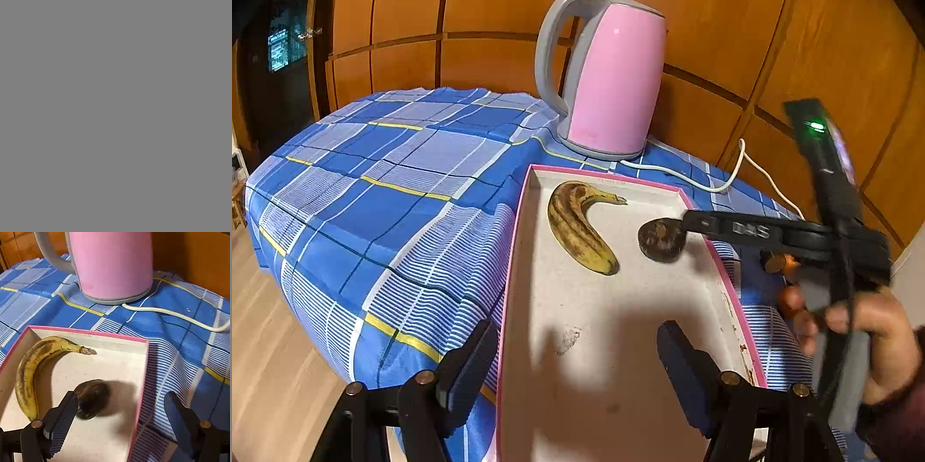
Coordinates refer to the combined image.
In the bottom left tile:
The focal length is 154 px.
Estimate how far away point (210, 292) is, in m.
0.280
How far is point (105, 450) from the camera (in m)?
0.127
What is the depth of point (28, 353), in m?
0.175
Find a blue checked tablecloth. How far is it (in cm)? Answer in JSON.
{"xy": [199, 347], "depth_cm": 19.5}
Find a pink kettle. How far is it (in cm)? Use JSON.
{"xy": [109, 240], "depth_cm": 17.0}
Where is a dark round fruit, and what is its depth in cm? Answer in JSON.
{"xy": [92, 398], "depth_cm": 13.9}
